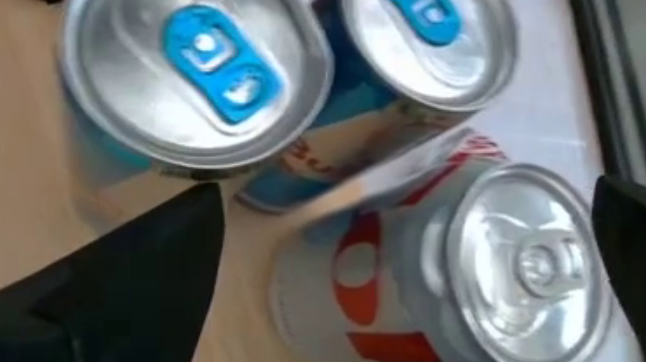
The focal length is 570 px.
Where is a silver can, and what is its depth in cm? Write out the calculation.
Position in the image: (197, 61)
Edge pixels: (61, 81), (317, 25)
Apparent size = √((317 - 61)² + (81 - 25)²) = 262 px
Physical size ≈ 5.1 cm
Distance = focal length · physical size / apparent size = 570 · 5.1 / 262 = 11.1 cm
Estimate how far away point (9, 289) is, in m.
0.064
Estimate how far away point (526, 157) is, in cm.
51.7
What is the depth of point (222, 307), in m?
0.224
